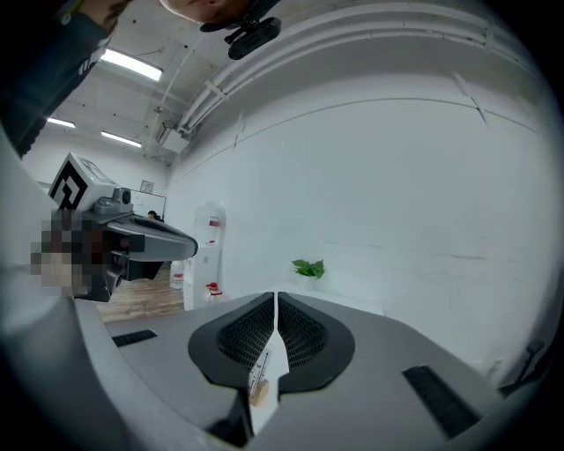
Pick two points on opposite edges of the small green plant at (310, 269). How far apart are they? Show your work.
Actual span ≈ 17.3 cm
Edge pixels: (294, 268), (324, 270)
Apparent span = √((324 - 294)² + (270 - 268)²) = 30 px
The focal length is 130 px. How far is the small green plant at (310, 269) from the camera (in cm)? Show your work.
Depth = focal length · actual span / apparent span = 130 · 17.3 / 30 = 75.0 cm
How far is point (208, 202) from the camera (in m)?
1.260
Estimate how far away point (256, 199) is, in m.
1.127
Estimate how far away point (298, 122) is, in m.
1.001
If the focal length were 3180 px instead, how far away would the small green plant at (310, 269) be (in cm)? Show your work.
Depth = focal length · actual span / apparent span = 3180 · 17.3 / 30 = 1833.8 cm
